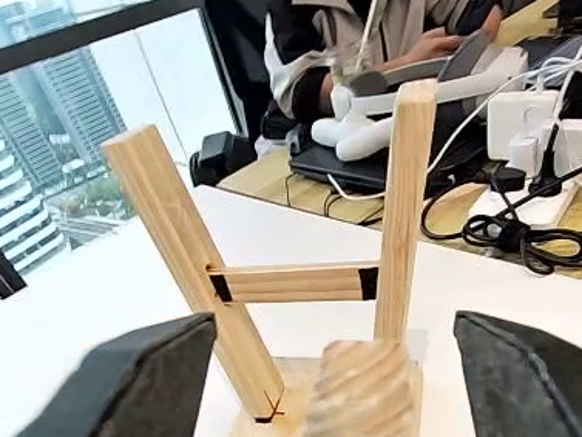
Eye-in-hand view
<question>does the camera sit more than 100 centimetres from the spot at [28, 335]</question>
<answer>no</answer>
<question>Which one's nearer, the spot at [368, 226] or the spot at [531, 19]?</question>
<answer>the spot at [368, 226]</answer>
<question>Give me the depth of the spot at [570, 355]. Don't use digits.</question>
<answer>six centimetres</answer>
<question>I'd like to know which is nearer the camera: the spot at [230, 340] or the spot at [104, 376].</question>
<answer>the spot at [104, 376]</answer>
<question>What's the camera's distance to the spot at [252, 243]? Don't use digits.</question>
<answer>sixty-four centimetres</answer>
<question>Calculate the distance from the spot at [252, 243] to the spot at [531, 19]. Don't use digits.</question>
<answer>one hundred twelve centimetres</answer>
